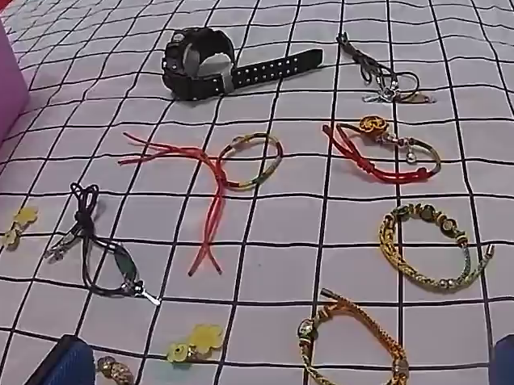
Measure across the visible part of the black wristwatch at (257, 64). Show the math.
True size ≈ 13.6 cm
Endpoints: (162, 64), (321, 64)
Size in pixels = 321 - 162 = 159 px
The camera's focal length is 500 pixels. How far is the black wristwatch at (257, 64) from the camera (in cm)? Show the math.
Depth = focal length * true size / size in pixels = 500 * 13.6 / 159 = 42.8 cm
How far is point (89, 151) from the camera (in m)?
0.383
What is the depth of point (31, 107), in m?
0.448
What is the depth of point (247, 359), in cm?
25.8
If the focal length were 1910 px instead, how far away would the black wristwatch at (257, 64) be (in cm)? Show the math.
Depth = focal length * true size / size in pixels = 1910 * 13.6 / 159 = 163.4 cm
